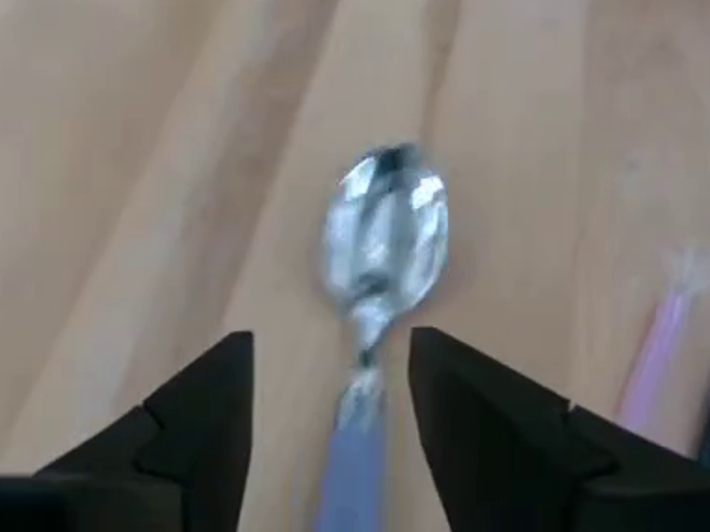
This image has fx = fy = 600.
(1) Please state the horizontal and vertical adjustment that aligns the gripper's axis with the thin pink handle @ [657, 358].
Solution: right: 8.8 centimeters, down: 2.4 centimeters
